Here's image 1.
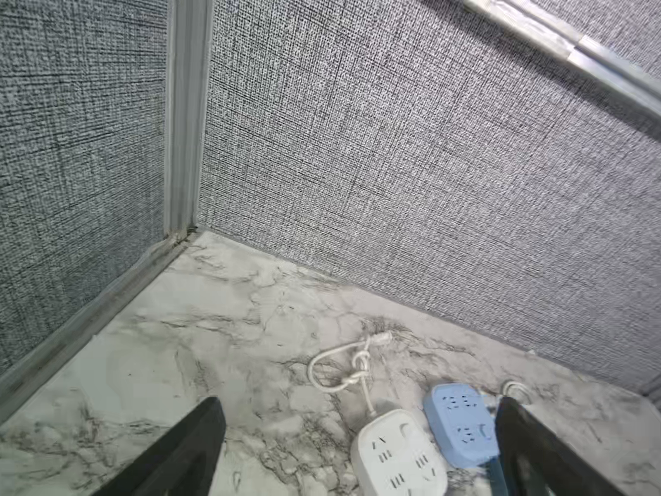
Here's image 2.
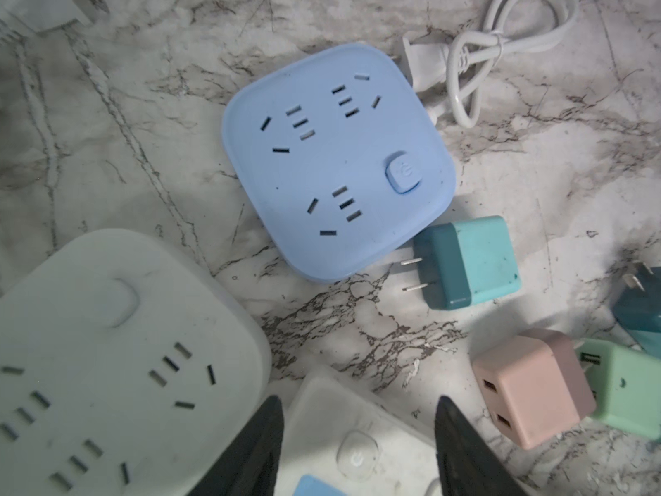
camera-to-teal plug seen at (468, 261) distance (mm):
132
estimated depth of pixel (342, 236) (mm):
127
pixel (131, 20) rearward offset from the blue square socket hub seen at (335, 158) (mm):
37
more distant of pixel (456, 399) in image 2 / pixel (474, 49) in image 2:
pixel (474, 49) in image 2
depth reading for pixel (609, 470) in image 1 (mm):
418
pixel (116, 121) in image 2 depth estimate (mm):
160
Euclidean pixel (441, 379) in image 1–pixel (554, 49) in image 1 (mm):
487
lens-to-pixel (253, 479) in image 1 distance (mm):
289
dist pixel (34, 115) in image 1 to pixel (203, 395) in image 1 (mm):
309
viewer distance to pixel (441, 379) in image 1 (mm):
461
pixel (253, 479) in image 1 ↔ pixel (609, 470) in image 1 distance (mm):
584
